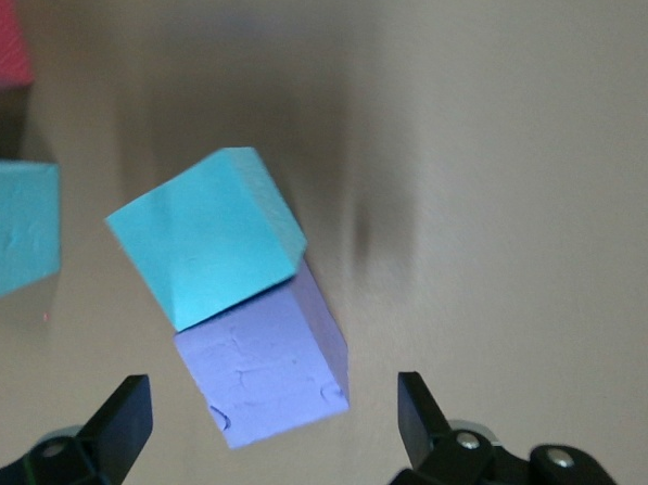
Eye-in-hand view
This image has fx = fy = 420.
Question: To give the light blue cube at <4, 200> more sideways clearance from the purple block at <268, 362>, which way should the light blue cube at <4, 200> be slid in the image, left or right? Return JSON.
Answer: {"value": "left"}

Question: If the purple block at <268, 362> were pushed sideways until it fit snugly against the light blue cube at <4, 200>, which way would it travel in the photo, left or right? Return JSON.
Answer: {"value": "left"}

